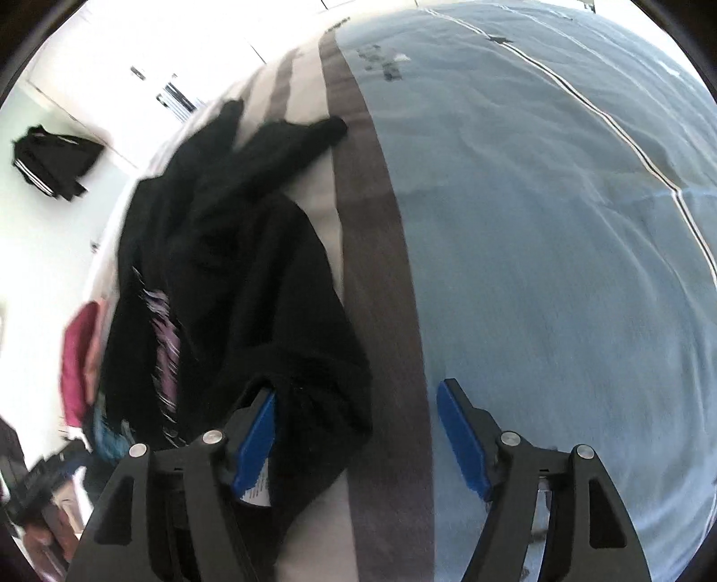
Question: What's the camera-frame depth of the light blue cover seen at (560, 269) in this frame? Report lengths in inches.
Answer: ~5 in.

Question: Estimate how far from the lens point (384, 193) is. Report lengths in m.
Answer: ~0.20 m.

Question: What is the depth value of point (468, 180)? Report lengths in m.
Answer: ~0.18 m.

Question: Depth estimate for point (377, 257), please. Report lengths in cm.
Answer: ~18 cm.

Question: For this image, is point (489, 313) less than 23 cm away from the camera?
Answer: Yes.

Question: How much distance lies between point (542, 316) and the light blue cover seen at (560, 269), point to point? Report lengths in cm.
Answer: ~3 cm.

